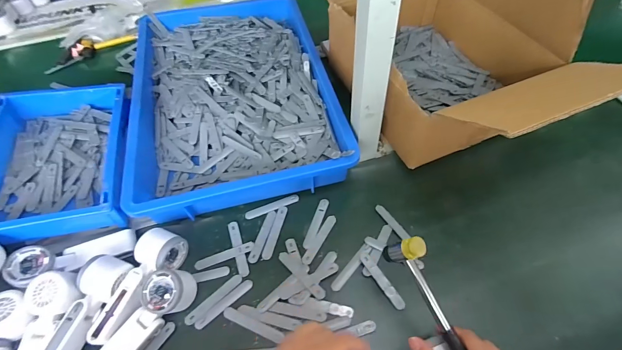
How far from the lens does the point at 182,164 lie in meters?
0.624

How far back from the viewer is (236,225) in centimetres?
55.7

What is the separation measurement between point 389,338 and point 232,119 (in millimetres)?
480

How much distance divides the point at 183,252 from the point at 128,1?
85.3 centimetres

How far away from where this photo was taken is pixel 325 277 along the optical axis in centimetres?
49.6

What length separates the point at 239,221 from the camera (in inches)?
22.09

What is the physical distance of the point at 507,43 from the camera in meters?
0.619

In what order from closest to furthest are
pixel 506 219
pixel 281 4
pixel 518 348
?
pixel 518 348 < pixel 506 219 < pixel 281 4

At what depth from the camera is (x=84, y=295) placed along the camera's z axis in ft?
1.549

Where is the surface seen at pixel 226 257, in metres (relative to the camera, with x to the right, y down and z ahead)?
(-0.135, 0.132, 0.526)

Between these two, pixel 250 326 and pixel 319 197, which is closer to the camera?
pixel 250 326

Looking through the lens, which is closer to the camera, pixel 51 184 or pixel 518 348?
pixel 518 348

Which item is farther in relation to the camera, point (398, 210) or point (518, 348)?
point (398, 210)

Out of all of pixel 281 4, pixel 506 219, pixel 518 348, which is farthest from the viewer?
pixel 281 4

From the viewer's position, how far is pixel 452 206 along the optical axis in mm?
560

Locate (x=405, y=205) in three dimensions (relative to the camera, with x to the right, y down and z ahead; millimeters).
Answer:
(166, 54, 570)

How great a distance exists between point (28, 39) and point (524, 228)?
51.33 inches

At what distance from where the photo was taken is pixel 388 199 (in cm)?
58.0

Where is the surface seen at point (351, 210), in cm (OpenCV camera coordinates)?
(7.0, 6.3, 56.8)

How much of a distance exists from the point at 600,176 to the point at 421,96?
1.195ft

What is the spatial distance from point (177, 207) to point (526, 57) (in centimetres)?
66.1

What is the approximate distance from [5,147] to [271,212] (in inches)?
19.07

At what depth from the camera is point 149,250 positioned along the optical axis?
19.47 inches
